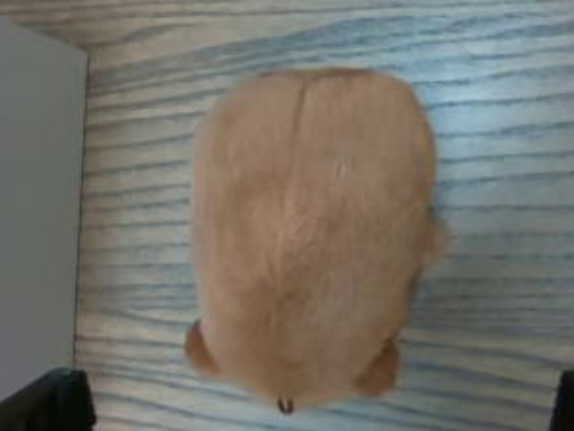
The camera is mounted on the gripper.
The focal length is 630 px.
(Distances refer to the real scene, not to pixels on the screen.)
Find the distance between pixel 287,37 and pixel 359,43. Round it.
Roughly 3 centimetres.

Which is further into the scene, pixel 28,249 or pixel 322,185?
Farther: pixel 28,249

Camera-to-pixel 359,43 range? Round it.
Looks like 24 centimetres.

How far into the scene is pixel 113,134, counting from the camera? Round it.
27 centimetres or so.

